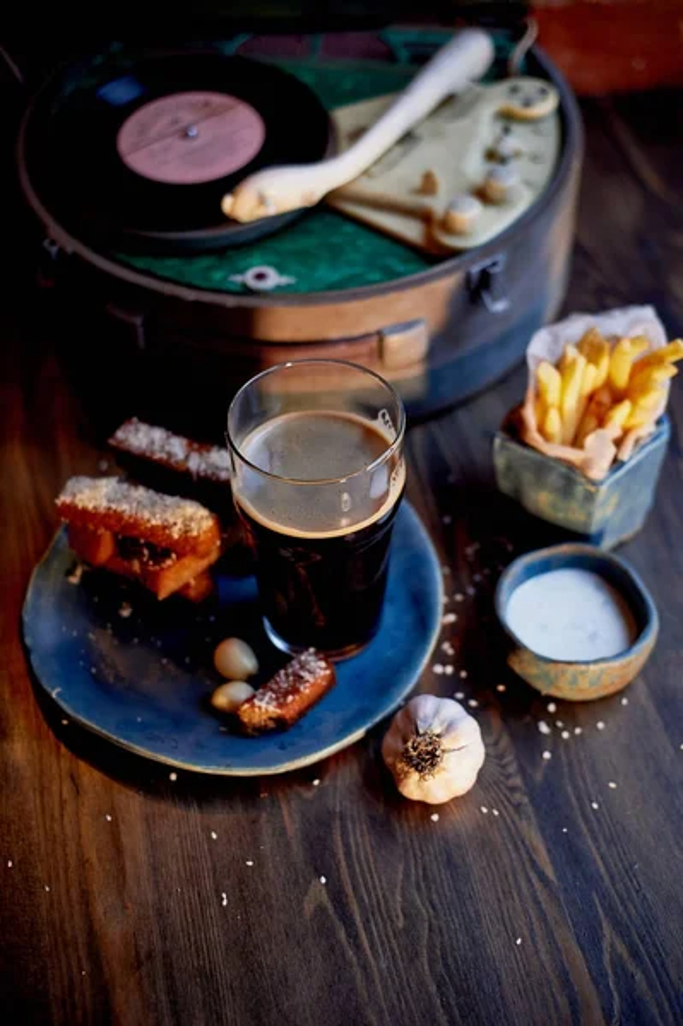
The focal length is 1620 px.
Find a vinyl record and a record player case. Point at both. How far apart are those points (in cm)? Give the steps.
Vinyl record: pixel (166, 147), depth ~ 114.9 cm
Record player case: pixel (343, 322), depth ~ 106.2 cm
Offset across the image ~ 18.3 cm
Depth offset = 114.9 - 106.2 = 8.7 cm
Total distance = sqrt(offset across the image**2 + depth offset**2) = sqrt(18.3**2 + 8.7**2) = 20.3 cm
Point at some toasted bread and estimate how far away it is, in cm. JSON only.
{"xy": [139, 515], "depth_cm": 98.4}
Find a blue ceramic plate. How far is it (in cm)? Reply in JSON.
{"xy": [178, 671], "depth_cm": 99.5}
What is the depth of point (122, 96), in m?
1.19
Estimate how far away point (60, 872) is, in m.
0.94
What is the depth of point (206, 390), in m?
1.12
